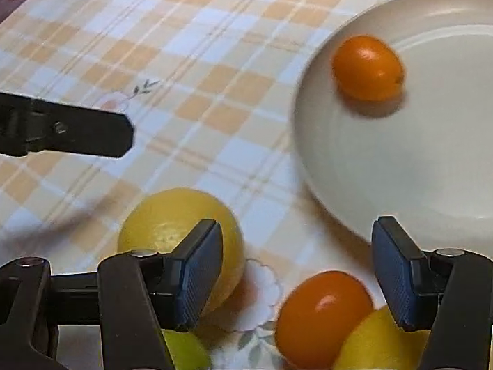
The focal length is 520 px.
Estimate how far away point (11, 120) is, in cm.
14.8
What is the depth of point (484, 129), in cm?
26.0
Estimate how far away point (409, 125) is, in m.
0.273
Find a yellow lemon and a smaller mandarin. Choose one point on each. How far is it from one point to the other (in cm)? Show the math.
Yellow lemon: at (164, 216), depth ≈ 20.6 cm
Smaller mandarin: at (369, 71), depth ≈ 27.2 cm
Offset across the image ≈ 11.2 cm
Depth offset = 27.2 − 20.6 = 6.6 cm
Total distance = √(offset across the image² + depth offset²) = √(11.2² + 6.6²) = 13.0 cm
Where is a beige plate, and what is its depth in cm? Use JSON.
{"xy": [466, 162], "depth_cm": 25.0}
